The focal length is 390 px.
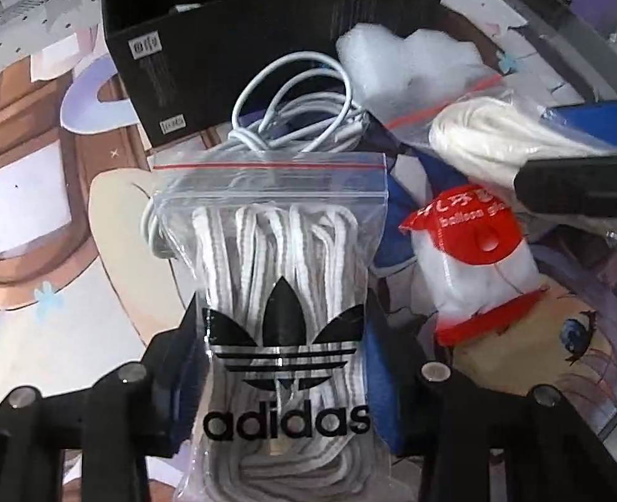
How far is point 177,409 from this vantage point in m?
0.073

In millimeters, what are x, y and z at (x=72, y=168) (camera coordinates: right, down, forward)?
(-130, -42, 179)

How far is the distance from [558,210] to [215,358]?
109 mm

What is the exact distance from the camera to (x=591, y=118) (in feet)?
0.368

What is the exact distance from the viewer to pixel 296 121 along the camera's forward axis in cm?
17.5

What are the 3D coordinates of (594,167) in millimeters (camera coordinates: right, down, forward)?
(84, -21, 87)

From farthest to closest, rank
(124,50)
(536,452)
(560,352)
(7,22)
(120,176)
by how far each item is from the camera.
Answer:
(7,22), (120,176), (560,352), (124,50), (536,452)

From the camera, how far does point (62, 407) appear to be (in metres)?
0.067

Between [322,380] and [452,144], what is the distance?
86 millimetres

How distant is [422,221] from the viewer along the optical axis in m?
0.156

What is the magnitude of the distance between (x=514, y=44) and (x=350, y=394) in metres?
0.282

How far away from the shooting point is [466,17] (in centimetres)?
24.6

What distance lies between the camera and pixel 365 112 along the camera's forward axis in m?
0.168

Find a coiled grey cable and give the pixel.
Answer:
(300, 109)

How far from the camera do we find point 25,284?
0.152 metres

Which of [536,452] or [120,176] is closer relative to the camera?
[536,452]

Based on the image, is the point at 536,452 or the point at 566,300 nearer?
the point at 536,452

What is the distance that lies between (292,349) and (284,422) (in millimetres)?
20

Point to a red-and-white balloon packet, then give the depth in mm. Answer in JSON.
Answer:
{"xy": [475, 258], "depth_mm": 145}
